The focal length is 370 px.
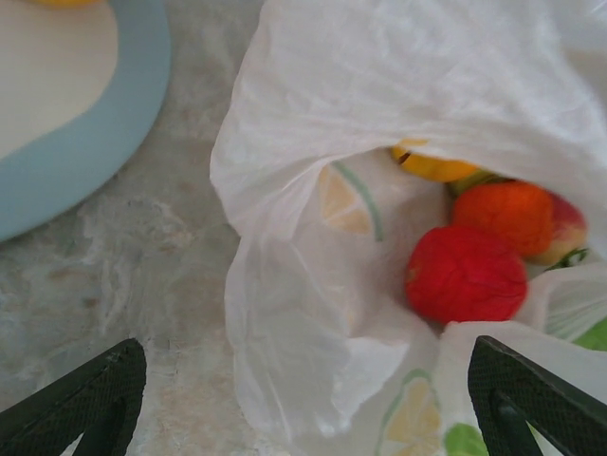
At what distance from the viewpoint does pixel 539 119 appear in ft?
0.41

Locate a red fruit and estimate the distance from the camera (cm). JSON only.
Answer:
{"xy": [465, 274], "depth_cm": 20.1}

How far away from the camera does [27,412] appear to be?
6.0cm

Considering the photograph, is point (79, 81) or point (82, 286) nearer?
point (82, 286)

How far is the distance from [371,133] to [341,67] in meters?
0.03

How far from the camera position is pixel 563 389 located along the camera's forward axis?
0.213ft

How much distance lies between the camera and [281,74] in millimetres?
121

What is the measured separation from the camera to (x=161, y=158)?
0.19m

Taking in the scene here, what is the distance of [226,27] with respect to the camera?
242 mm

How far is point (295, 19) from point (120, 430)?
0.391 ft

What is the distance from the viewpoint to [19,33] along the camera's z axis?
0.579 ft

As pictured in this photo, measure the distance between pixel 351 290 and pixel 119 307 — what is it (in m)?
0.12

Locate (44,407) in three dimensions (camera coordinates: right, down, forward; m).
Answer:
(-0.044, 0.030, 0.062)

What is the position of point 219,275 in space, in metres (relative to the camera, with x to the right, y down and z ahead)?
(-0.042, 0.023, 0.189)

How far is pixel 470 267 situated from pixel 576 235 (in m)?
0.10

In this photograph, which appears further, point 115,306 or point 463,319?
point 463,319

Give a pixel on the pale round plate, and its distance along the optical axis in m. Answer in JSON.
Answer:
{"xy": [57, 104], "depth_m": 0.174}

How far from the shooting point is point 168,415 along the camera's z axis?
0.525ft

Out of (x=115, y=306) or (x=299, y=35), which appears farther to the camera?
(x=115, y=306)
